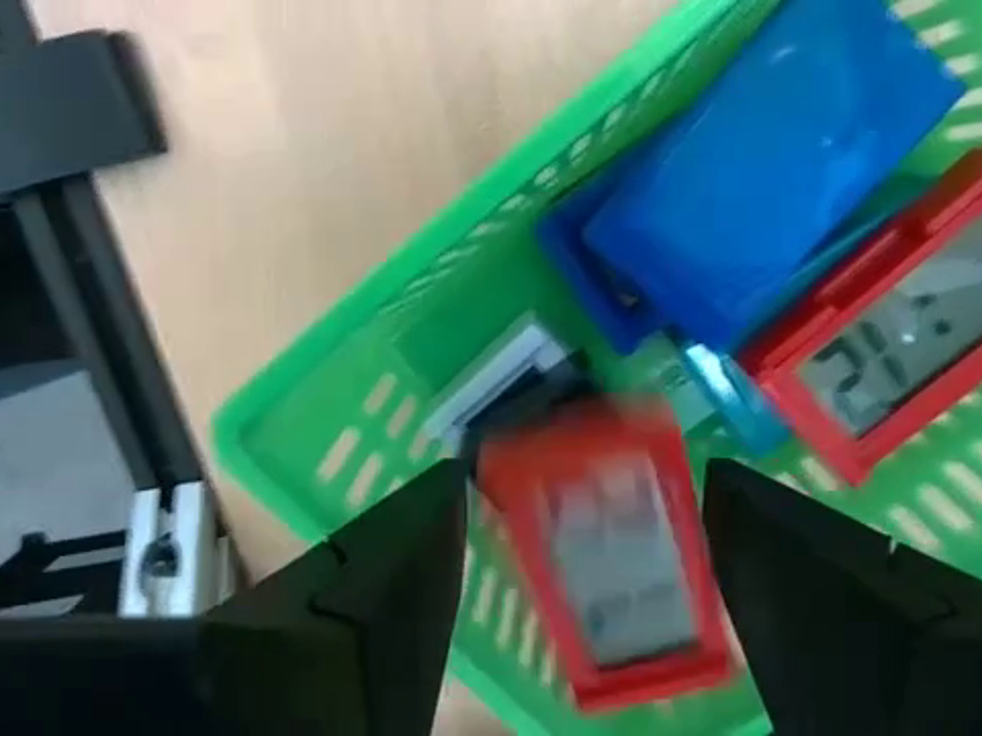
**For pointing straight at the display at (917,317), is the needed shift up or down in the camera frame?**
up

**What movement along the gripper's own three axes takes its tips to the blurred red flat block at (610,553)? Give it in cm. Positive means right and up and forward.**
0.4, -0.9, -0.6

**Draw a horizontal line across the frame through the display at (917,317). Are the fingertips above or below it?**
below

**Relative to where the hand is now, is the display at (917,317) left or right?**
right

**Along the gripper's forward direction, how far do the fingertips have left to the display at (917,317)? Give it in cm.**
2.7

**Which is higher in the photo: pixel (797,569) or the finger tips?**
the finger tips

